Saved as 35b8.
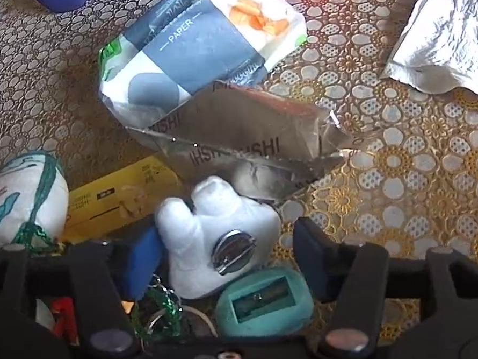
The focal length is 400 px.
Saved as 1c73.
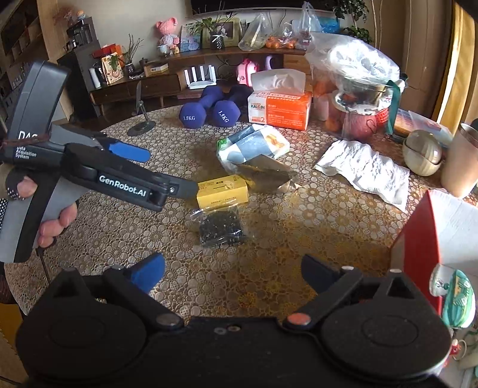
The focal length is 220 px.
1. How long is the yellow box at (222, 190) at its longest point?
around 0.072 m
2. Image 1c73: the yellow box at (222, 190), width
It's about 0.043 m across.
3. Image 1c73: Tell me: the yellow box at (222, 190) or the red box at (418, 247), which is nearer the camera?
Closer: the red box
